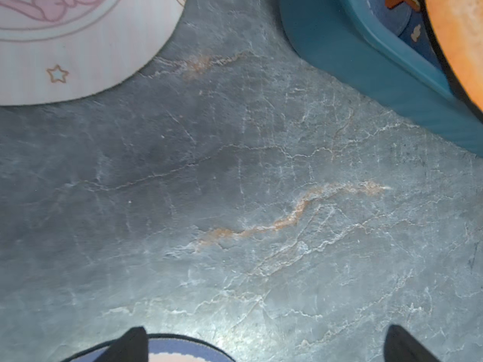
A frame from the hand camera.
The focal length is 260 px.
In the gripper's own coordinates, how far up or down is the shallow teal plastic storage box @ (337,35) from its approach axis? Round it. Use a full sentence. The up/down offset of the shallow teal plastic storage box @ (337,35) from the tool axis, in the tool frame, is 10 centimeters up.
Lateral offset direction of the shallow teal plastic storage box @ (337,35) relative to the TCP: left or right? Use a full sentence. The lateral correction needed for the shallow teal plastic storage box @ (337,35) is to the right.
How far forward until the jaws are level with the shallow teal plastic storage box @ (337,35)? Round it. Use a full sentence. Along where the gripper points, the separation between its tips and the shallow teal plastic storage box @ (337,35) is 10 centimeters.
